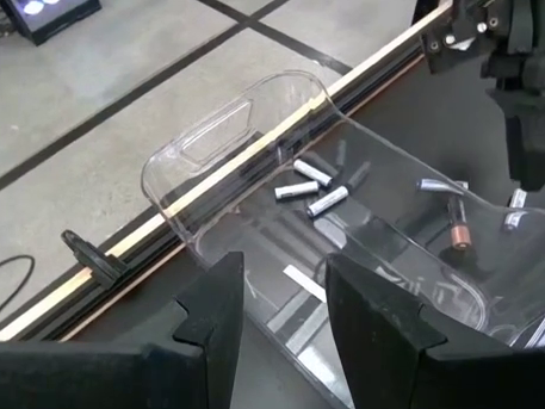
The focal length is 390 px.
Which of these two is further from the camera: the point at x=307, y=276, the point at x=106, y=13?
the point at x=106, y=13
